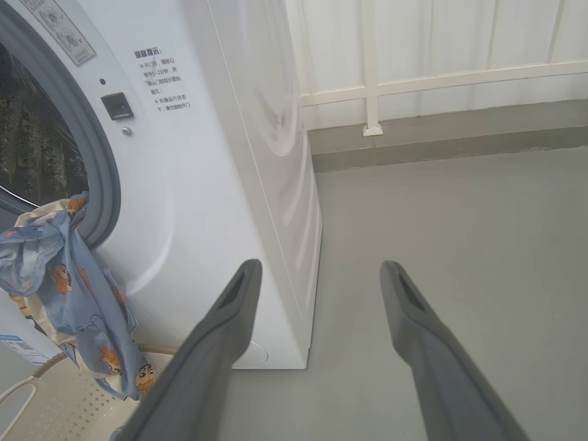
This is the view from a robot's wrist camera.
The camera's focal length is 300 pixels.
From the camera's viewpoint, the farther of the spot at pixel <445, 284> and the spot at pixel <400, 235> is the spot at pixel <400, 235>.
From the camera's viewpoint, the farther of the low kerb @ <471, 129> and the machine @ <214, 184> is the low kerb.
From the camera's viewpoint, the farther of the spot at pixel <329, 372> and the spot at pixel <6, 244> is the spot at pixel <329, 372>.
From the camera's viewpoint, the farther of the spot at pixel <511, 327> and the spot at pixel <574, 412> is the spot at pixel <511, 327>.
The spot at pixel <451, 99> has a depth from the camera of 113.1 cm.
